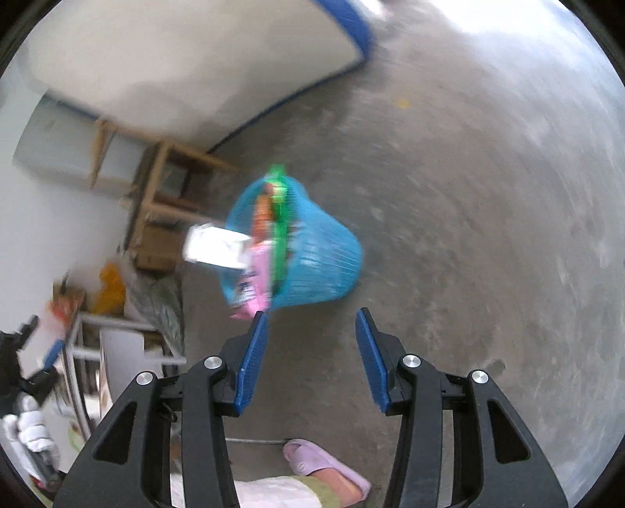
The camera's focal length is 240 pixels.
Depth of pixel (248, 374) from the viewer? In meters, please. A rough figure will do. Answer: About 0.08 meters from the camera.
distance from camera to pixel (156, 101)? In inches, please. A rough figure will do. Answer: About 34 inches from the camera.
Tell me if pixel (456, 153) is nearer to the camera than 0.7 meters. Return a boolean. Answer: true
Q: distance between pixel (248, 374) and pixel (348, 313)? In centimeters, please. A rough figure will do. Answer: ~44 centimeters
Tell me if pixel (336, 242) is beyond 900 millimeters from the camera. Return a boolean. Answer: false
